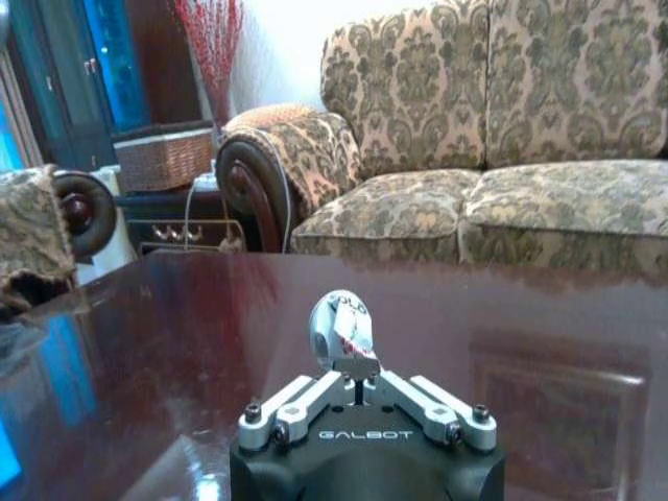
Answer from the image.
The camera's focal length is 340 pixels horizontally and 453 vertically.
**Question:** Okay, the point at <159, 434> versus the point at <370, 80>: which one's closer to the camera?
**Answer:** point at <159, 434>

**Question:** Could you tell me how far apart the point at <370, 80> and the point at <159, 434> really are? Report lengths in feet. A rough figure will do. Digits only.
**Answer:** 5

**Question:** If you measured from the camera, would the point at <518, 41> or the point at <23, 55> be closer?
**Answer:** point at <518, 41>

**Question:** How far back from the lens is the point at <193, 102>? Report lengths in feet. A rough figure will do. Digits only.
**Answer:** 8

**Question:** What's the range from the camera to the point at <291, 288>? Report lengths in feet. A rough figure will do. Digits only.
**Answer:** 2

